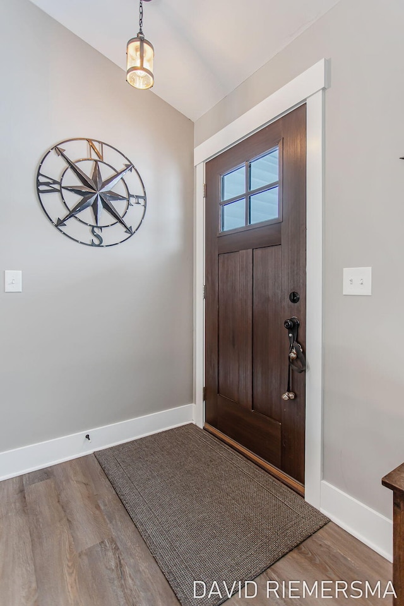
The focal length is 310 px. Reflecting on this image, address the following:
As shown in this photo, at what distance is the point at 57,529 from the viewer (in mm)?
1430

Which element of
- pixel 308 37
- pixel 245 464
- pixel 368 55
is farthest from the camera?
pixel 245 464

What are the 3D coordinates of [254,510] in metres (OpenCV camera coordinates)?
(0.26, 1.02, 1.52)

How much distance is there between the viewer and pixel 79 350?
205 cm

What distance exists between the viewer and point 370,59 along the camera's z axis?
1314 mm

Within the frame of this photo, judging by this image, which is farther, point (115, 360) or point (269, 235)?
point (115, 360)

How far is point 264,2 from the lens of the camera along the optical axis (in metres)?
1.52

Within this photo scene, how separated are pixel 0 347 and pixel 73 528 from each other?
103 centimetres

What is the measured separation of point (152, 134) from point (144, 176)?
0.33 m

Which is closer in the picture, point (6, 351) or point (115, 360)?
point (6, 351)

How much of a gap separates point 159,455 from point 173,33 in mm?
2591

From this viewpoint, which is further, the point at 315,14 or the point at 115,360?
the point at 115,360

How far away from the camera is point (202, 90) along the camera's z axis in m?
2.17

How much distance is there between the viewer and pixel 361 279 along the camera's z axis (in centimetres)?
136

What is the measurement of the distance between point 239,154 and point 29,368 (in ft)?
6.18

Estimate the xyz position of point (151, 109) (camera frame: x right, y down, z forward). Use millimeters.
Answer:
(-372, -1418, 2273)

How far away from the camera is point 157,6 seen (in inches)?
66.1

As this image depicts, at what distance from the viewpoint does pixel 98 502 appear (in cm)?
161

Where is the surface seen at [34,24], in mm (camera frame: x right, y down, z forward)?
(-989, -1641, 1831)

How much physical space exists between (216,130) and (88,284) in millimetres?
1422

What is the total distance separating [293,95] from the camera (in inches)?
63.9

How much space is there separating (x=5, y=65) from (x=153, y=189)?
106 cm

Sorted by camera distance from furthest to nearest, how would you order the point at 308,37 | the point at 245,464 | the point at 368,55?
the point at 245,464 > the point at 308,37 > the point at 368,55
